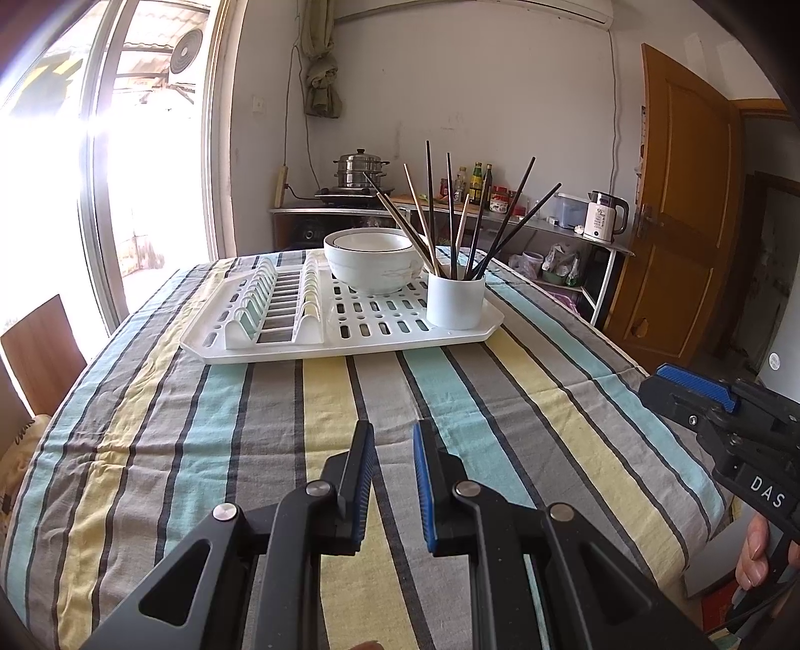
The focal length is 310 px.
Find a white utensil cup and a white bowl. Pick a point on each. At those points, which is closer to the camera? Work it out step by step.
White utensil cup: pixel (454, 301), depth ≈ 33.6 cm
White bowl: pixel (373, 260), depth ≈ 37.7 cm
Comparison: 33.6 < 37.7
Closer to the camera: white utensil cup
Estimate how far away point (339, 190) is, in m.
1.390
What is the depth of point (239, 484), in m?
0.178
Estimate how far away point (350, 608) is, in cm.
11.9
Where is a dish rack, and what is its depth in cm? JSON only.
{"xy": [270, 312], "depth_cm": 38.3}
